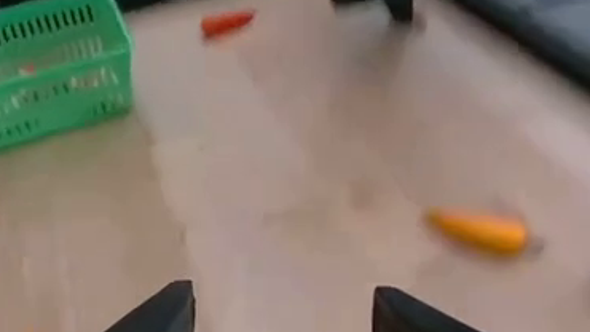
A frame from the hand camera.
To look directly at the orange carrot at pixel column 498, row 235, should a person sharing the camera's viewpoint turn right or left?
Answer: right
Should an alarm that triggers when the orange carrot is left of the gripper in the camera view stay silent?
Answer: yes
